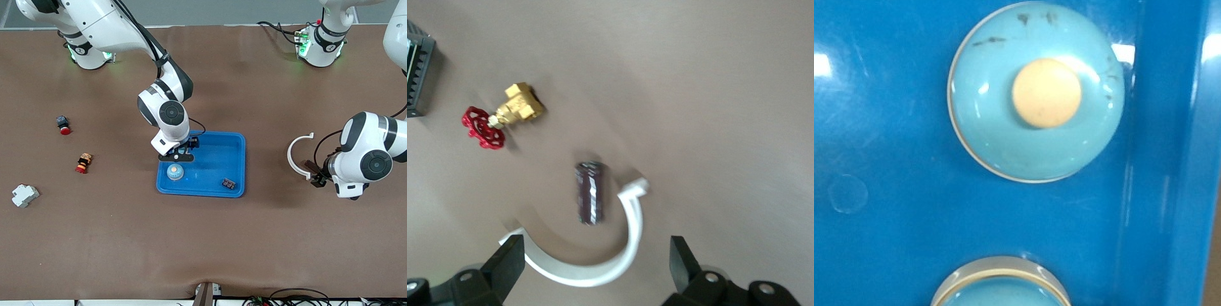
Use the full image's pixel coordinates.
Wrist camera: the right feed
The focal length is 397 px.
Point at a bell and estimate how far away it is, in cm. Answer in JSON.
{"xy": [1038, 91], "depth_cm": 11.4}
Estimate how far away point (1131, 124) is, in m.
0.156
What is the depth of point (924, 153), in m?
0.159
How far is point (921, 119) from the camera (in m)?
0.156
